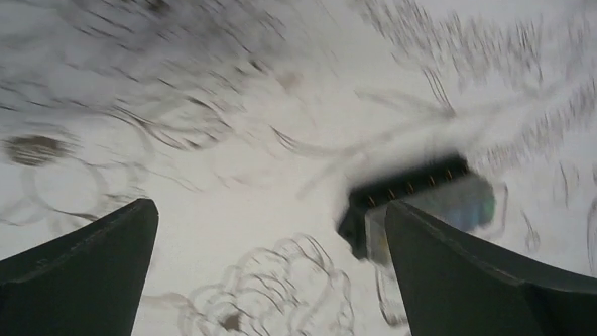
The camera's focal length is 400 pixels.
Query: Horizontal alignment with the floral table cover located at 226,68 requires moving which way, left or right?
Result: My answer: left.
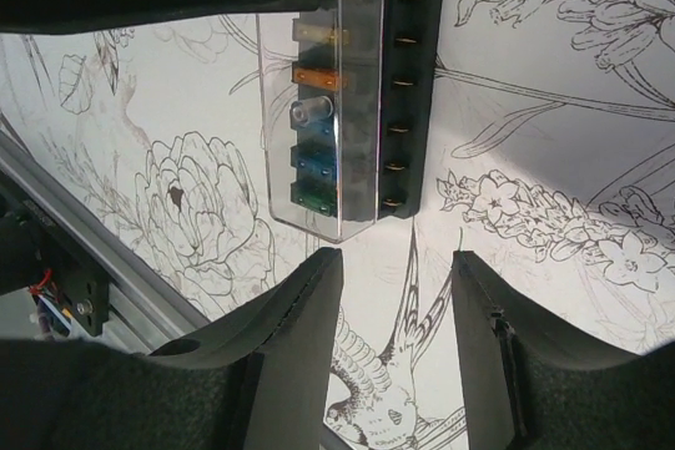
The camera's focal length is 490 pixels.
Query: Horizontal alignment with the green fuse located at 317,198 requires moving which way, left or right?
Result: My answer: left.
